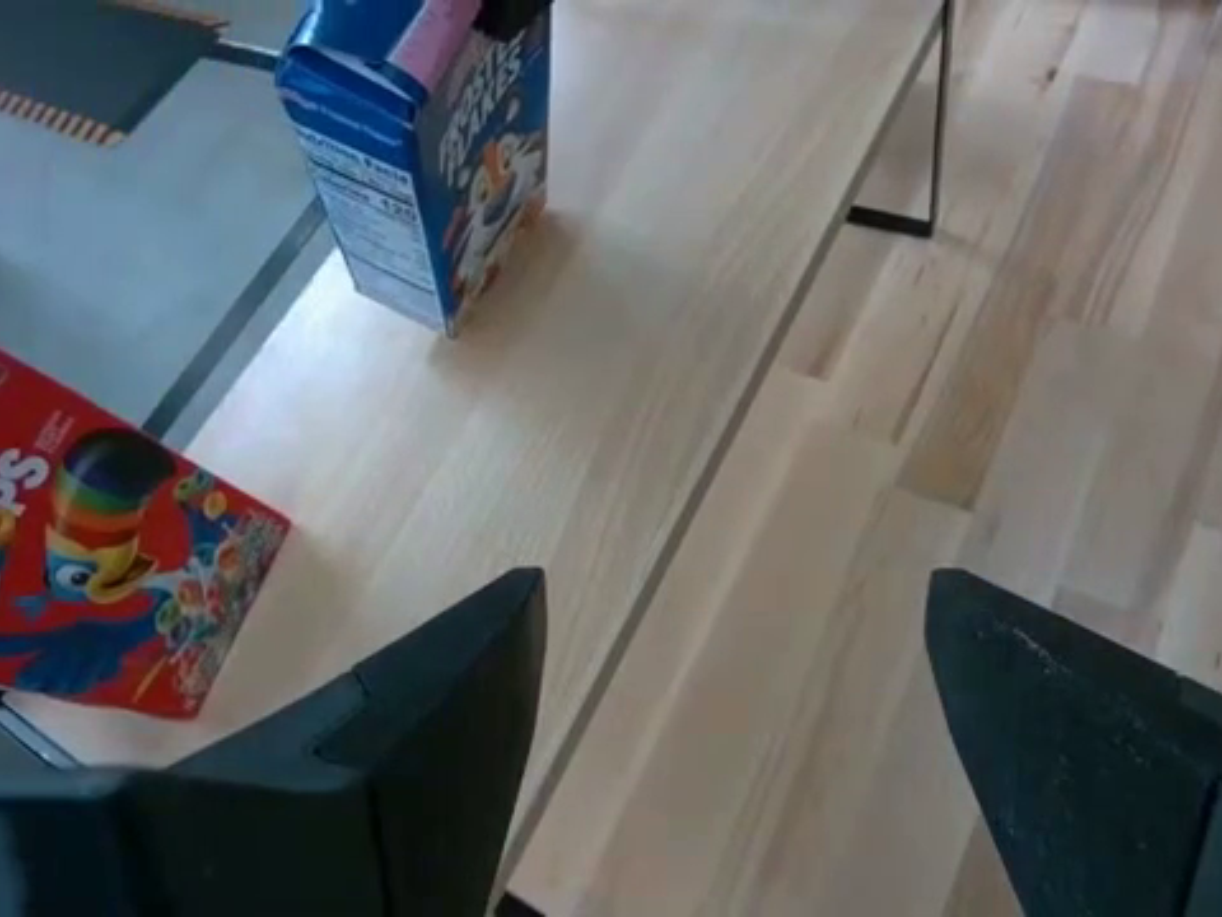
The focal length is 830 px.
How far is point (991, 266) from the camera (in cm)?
44.3
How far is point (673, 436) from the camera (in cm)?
27.1
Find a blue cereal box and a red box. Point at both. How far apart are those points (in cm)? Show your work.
Blue cereal box: pixel (408, 75), depth ≈ 20.6 cm
Red box: pixel (64, 559), depth ≈ 21.6 cm
Offset across the image ≈ 15.5 cm
Depth offset = 21.6 - 20.6 = 1.0 cm
Distance = √(offset across the image² + depth offset²) = √(15.5² + 1.0²) = 15.5 cm
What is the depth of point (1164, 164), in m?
0.446
